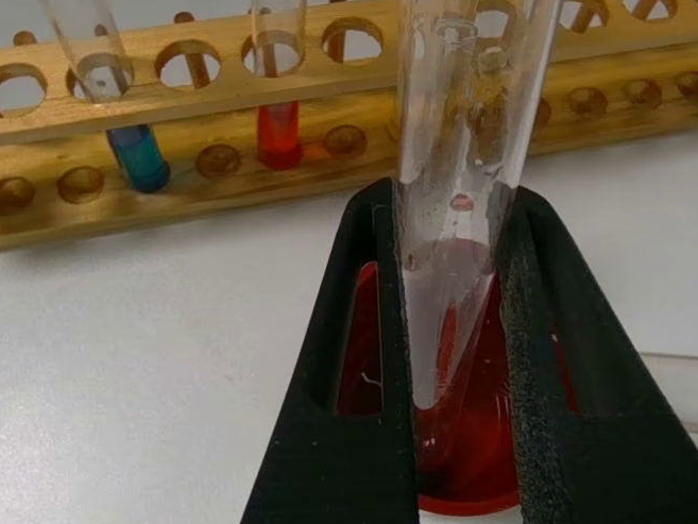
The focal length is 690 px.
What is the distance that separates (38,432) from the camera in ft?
0.920

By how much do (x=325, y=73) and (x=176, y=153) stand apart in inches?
3.94

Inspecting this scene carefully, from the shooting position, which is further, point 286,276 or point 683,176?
point 683,176

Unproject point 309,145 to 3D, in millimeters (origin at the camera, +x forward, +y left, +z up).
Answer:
(313, 18, 54)

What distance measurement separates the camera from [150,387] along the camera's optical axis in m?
0.287

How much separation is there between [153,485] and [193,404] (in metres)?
0.033

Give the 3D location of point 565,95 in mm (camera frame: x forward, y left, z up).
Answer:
(328, -107, 82)

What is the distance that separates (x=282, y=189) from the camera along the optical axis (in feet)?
1.010

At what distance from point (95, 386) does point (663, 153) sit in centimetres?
28.4

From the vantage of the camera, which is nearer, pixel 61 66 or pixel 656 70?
pixel 61 66

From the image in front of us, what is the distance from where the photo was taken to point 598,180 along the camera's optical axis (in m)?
0.326

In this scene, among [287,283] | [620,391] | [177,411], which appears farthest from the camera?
[287,283]

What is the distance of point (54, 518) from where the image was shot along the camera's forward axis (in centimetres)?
26.9

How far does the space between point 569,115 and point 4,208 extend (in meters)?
0.261

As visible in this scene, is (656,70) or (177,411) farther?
(656,70)

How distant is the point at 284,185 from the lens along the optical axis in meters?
0.307

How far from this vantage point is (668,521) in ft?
0.222

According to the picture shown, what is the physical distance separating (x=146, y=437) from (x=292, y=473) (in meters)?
0.221

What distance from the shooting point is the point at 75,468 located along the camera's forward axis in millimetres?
276

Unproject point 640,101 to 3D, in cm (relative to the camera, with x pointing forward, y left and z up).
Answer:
(33.1, -14.6, 8.0)

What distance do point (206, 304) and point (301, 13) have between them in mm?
136

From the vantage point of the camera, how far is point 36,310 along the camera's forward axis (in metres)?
0.298

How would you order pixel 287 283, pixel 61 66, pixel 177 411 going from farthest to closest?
1. pixel 287 283
2. pixel 177 411
3. pixel 61 66
